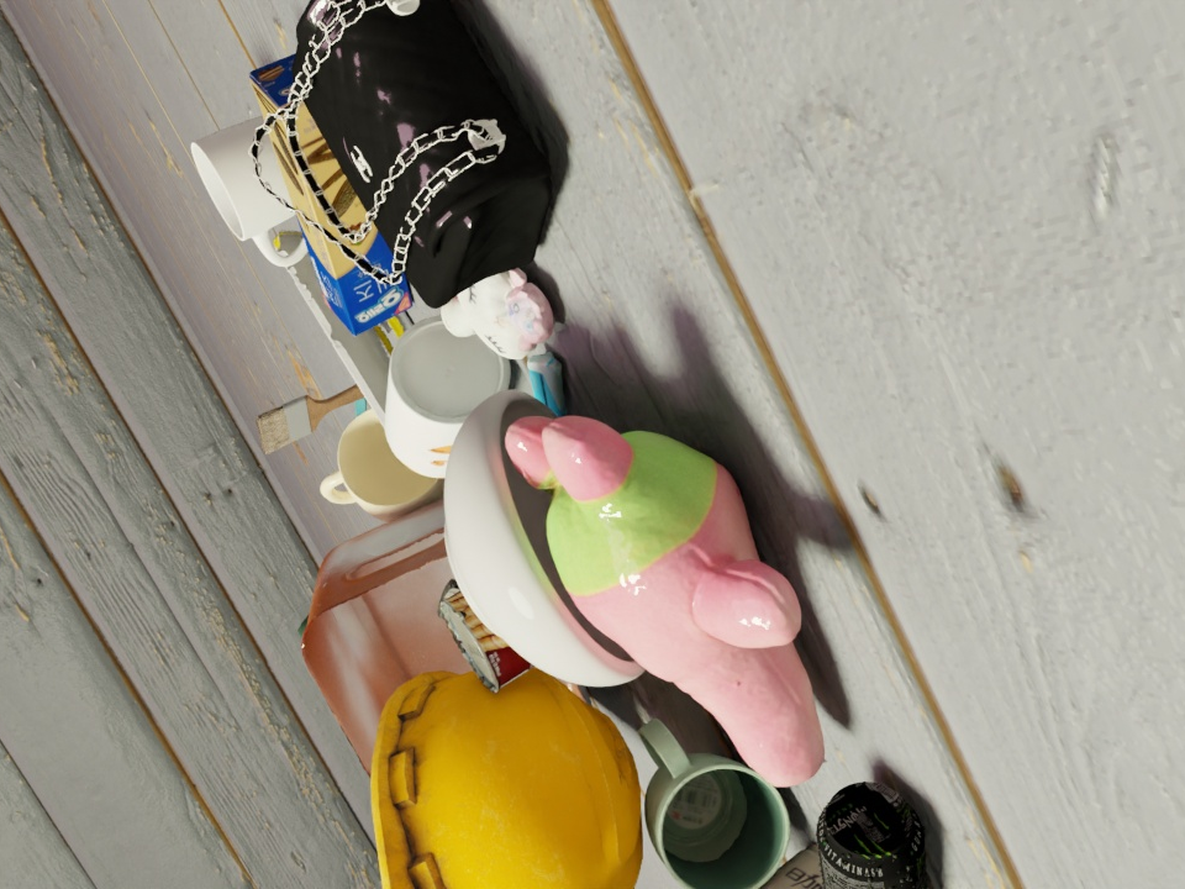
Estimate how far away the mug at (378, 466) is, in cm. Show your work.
Edges: (351, 420), (431, 500)
True size ≈ 10.1 cm
Apparent size = √((431 − 351)² + (500 − 420)²) = 113 px
Focal length ≈ 1130 px
Depth = focal length × true size ÷ apparent size = 1130 × 10.1 ÷ 113 = 101.0 cm
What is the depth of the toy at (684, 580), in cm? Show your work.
Edges: (583, 416), (789, 788)
True size ≈ 20.9 cm
Apparent size = √((789 − 583)² + (788 − 416)²) = 425 px
Depth = focal length × true size ÷ apparent size = 1130 × 20.9 ÷ 425 = 55.6 cm
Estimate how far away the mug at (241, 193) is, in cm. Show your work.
Edges: (230, 125), (282, 268)
True size ≈ 11.9 cm
Apparent size = √((282 − 230)² + (268 − 125)²) = 152 px
Depth = focal length × true size ÷ apparent size = 1130 × 11.9 ÷ 152 = 88.5 cm
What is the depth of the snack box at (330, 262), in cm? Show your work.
Edges: (254, 70), (383, 323)
True size ≈ 20.5 cm
Apparent size = √((383 − 254)² + (323 − 70)²) = 284 px
Depth = focal length × true size ÷ apparent size = 1130 × 20.5 ÷ 284 = 81.6 cm
